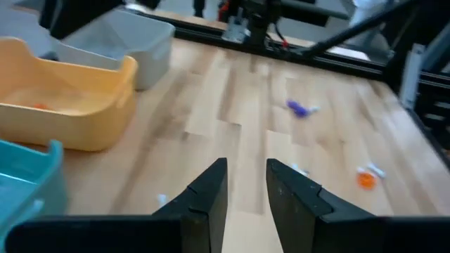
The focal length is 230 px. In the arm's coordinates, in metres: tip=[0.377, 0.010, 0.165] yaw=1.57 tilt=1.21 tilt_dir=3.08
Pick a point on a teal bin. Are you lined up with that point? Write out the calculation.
Teal bin: pixel (33, 194)
Spot straight below the gripper: below the picture
Offset right in the picture ≈ -0.148 m
Offset up in the picture ≈ 0.029 m
Picture right, in the arm's axes = (cos(yaw), sin(yaw)) = (cos(1.57), sin(1.57)) = (0.001, 1.000)
Picture up, in the arm's axes = (-sin(yaw), cos(yaw)) = (-1.000, 0.001)
Move = offset right × picture right + offset up × picture up = -0.148 × (0.001, 1.000) + 0.029 × (-1.000, 0.001) = (-0.029, -0.148) m
Goal = tip + move = (0.377, 0.010) + (-0.029, -0.148) = (0.348, -0.138) m
Distance to move = √((-0.029)² + (-0.148)²) = 0.151 m
Lined up (within 0.02 m)? 0.151 ≥ 0.02, so no
